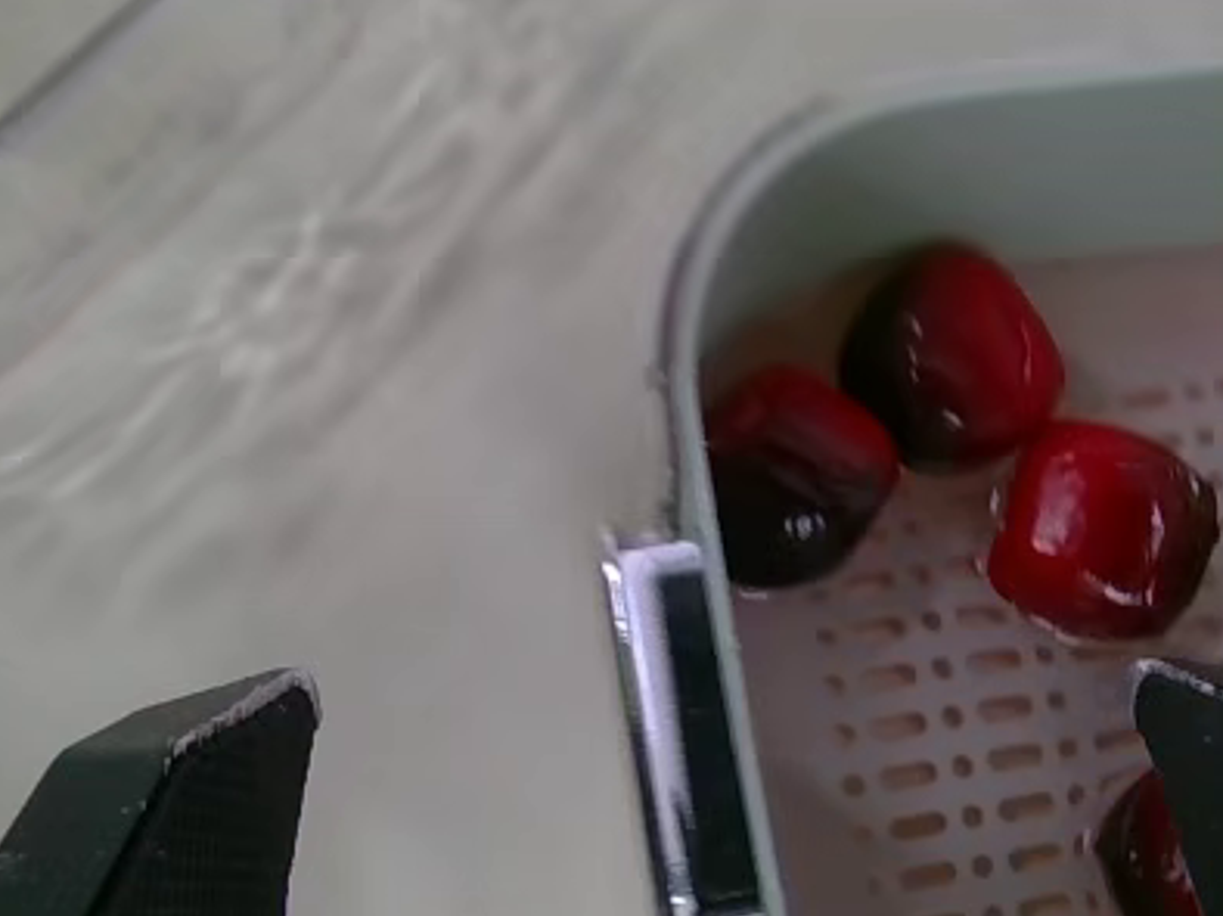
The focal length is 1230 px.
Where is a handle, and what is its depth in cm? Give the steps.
Pixel: (662, 622)
Edges: (636, 764), (734, 749)
Size in pixels = √((734 - 636)² + (764 - 749)²) = 99 px
True size ≈ 1.0 cm
Distance from the camera = focal length · true size / size in pixels = 1230 · 1.0 / 99 = 12.4 cm
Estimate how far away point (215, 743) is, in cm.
7.8
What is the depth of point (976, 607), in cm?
19.3
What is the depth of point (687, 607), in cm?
13.0
